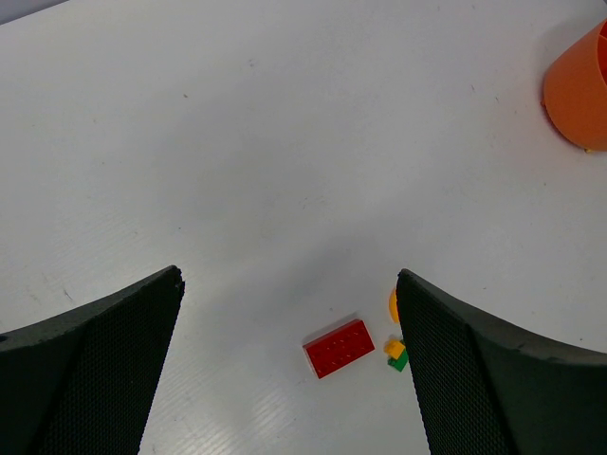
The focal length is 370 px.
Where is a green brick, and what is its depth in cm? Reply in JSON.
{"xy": [399, 362], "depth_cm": 37.5}
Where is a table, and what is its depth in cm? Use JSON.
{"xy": [237, 142], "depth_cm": 39.3}
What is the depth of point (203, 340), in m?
0.354
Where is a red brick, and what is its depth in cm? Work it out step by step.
Position in the image: (339, 346)
Endpoints: (310, 363), (367, 331)
Size in pixels = √((367 − 310)² + (363 − 331)²) = 65 px
Real size ≈ 6.4 cm
Distance = focal length × real size / size in pixels = 370 × 6.4 / 65 = 36.4 cm
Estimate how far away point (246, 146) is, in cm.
39.4
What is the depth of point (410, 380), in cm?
38.8
